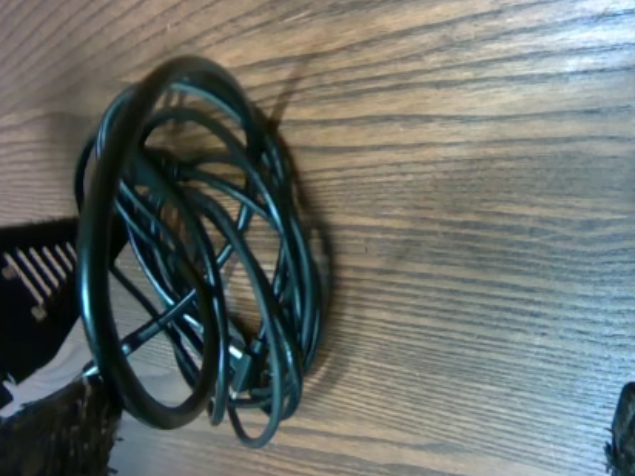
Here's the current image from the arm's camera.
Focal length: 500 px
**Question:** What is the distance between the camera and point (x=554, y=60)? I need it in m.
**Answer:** 0.121 m

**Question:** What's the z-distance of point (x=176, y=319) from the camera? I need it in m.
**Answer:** 0.249 m

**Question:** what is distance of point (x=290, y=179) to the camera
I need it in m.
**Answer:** 0.194 m

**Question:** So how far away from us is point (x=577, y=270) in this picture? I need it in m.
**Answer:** 0.136 m

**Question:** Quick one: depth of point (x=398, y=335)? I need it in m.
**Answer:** 0.188 m

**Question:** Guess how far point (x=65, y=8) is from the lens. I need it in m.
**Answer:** 0.250 m

